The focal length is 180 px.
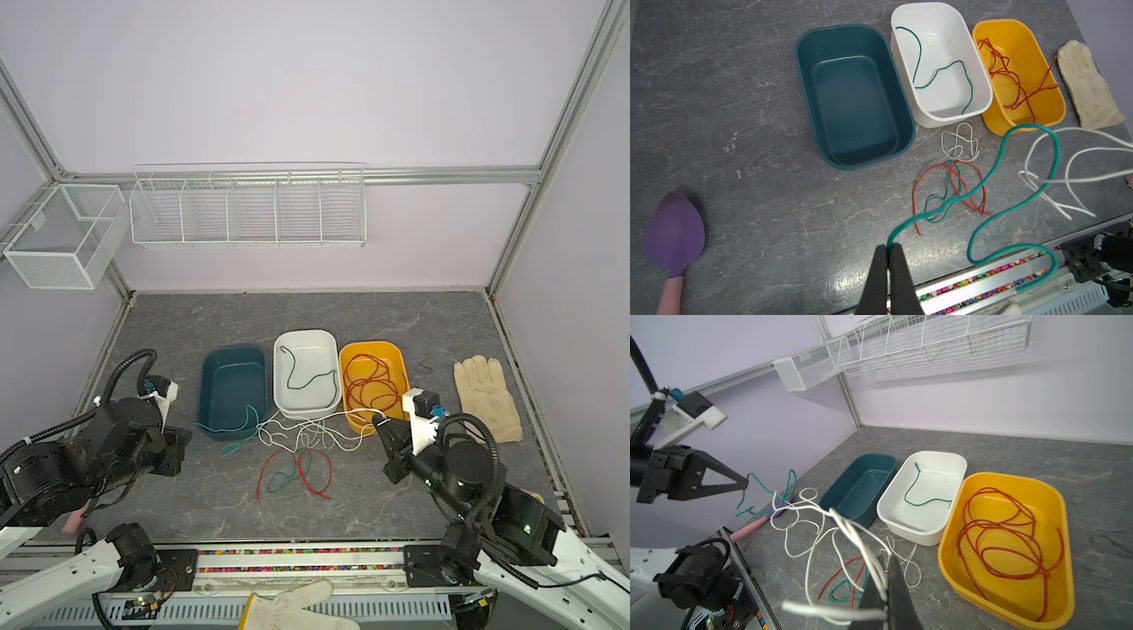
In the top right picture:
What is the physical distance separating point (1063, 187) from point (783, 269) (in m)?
0.590

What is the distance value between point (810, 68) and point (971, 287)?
490mm

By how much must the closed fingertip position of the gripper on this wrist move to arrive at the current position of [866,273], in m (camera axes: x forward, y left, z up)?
(0.204, 0.030, -0.135)

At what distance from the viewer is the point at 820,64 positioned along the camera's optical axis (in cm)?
35.9

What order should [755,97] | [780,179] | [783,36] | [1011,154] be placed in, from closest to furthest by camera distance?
[780,179] → [755,97] → [783,36] → [1011,154]

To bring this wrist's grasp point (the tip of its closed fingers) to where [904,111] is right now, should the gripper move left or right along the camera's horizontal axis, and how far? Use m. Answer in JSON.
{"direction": "right", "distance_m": 0.036}

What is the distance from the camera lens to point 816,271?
28.6 centimetres

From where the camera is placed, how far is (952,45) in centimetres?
40.8

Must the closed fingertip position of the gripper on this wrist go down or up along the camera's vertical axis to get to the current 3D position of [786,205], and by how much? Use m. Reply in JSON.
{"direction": "down", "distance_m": 0.030}

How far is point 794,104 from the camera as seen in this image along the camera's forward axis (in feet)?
1.117

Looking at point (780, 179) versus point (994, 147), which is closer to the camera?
point (780, 179)

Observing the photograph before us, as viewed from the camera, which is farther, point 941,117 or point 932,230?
point 941,117

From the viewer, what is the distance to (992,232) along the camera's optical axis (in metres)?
0.351

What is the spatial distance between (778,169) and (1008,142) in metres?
0.482

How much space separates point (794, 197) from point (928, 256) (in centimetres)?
25.6

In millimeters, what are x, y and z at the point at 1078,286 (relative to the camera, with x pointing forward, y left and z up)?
(356, -391, -248)

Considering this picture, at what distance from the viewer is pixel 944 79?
16.16 inches

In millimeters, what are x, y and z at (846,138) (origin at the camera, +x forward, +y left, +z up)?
(338, 72, 30)

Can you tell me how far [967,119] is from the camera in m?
0.399

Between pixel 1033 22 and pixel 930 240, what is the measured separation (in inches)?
25.66

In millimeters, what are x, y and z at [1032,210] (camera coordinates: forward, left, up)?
(377, -314, -110)

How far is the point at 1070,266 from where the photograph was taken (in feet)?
1.181

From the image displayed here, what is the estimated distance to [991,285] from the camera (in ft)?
1.086

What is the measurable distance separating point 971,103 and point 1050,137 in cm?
23.2

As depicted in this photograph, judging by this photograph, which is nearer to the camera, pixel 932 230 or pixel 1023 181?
pixel 932 230

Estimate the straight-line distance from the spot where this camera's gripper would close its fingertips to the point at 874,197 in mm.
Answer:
235

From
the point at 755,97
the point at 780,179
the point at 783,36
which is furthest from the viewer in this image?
the point at 783,36
